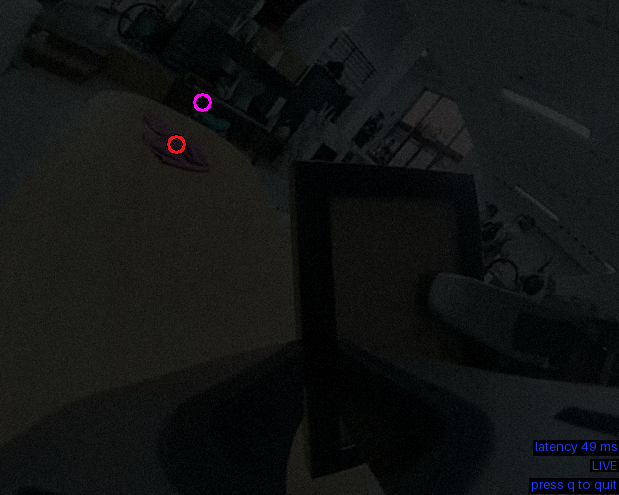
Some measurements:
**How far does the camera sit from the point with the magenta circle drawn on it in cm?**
190.3 centimetres

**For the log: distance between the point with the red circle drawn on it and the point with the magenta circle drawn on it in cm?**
185.5 centimetres

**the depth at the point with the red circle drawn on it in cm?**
49.5 centimetres

